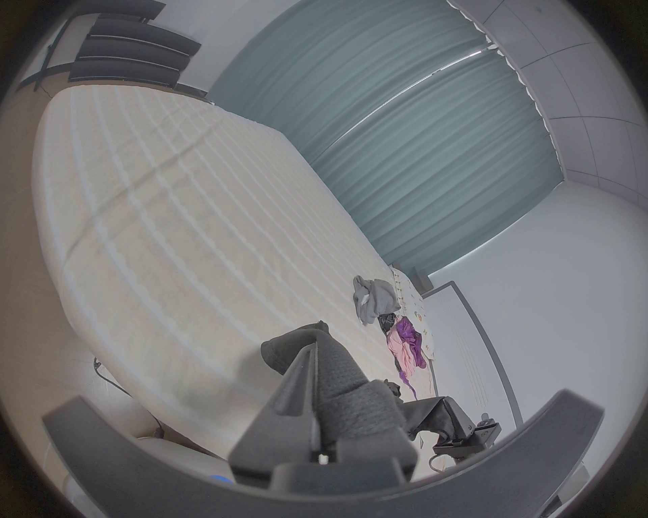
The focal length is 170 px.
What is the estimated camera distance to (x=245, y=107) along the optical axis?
4.539ft

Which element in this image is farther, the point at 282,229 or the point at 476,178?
the point at 476,178

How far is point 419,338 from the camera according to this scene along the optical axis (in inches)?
25.90

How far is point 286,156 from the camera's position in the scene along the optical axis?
36.80 inches

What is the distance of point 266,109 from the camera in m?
1.365

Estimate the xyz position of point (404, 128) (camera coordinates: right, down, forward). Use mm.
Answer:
(701, -1133, 1219)

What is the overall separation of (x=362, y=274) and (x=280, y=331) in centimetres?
60.5

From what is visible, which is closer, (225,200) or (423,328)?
(225,200)

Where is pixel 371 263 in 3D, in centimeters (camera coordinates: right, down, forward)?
(30.4, 2.8, 109.9)

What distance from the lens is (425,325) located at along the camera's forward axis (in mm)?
1020

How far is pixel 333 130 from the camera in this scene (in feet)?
4.465

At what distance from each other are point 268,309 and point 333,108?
173.7 cm

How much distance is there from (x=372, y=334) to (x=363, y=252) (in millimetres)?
605

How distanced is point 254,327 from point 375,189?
157.9 centimetres

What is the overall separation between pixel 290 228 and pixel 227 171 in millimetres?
259

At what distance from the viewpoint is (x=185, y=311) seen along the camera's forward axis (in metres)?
0.203

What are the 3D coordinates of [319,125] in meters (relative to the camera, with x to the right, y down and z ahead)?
(-0.034, -1.219, 1.362)

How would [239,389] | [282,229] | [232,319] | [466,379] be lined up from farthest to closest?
[466,379] > [282,229] > [232,319] > [239,389]

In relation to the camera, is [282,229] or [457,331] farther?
[457,331]

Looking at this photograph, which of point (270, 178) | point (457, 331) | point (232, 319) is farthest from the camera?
point (457, 331)

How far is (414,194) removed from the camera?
145.6cm

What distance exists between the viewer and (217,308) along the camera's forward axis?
9.72 inches

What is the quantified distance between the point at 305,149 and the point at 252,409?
5.926 ft
